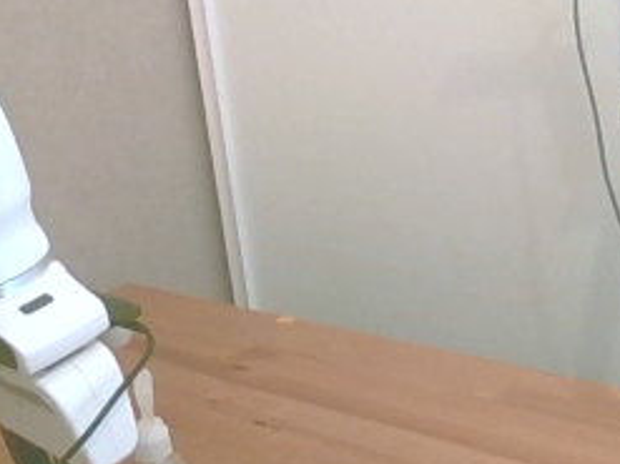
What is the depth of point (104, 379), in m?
0.61
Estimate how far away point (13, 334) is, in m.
0.59
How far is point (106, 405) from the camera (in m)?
0.61
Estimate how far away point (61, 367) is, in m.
0.60
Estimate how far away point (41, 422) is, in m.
0.64
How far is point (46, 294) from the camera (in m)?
0.63
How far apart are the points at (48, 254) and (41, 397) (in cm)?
9.1
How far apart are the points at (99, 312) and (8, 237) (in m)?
0.07
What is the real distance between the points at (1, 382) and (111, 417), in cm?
10.2
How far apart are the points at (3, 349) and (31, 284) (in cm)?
4.7
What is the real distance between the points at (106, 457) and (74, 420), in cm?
3.5
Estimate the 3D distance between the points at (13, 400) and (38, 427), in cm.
2.9
